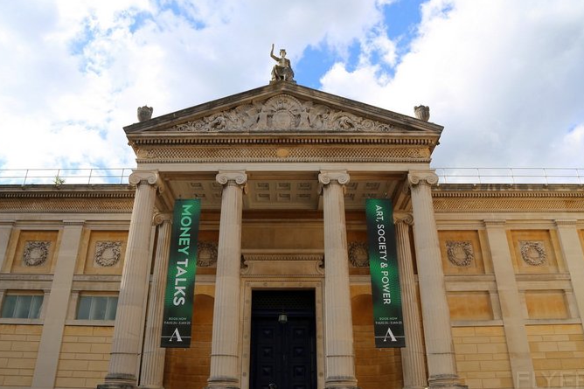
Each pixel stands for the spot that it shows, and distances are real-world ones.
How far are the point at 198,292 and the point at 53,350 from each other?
6350mm

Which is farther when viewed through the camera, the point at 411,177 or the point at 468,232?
the point at 468,232

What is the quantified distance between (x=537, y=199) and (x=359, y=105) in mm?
10033

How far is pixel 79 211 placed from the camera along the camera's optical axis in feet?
75.1

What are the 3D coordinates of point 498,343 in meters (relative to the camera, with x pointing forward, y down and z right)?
(20.56, 6.13, 8.48)

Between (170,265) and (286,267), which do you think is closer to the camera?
(170,265)

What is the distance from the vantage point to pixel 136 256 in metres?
17.3

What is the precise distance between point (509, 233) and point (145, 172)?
16.0 m

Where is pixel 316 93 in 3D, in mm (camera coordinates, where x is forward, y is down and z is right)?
(19471, -3949, 967)

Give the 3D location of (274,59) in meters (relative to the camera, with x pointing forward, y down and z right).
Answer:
(20.75, -5.63, -0.71)

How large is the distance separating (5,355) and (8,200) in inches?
277

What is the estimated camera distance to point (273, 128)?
62.6ft

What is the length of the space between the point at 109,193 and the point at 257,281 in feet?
26.0

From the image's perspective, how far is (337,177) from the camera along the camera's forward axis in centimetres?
1851

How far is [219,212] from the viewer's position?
22324 millimetres

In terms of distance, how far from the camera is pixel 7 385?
65.8 ft

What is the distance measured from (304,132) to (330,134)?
3.13 ft

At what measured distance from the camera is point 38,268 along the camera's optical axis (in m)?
22.1

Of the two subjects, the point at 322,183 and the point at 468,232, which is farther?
the point at 468,232

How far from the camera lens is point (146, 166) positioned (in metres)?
18.7

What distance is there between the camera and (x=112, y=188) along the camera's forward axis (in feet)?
74.8
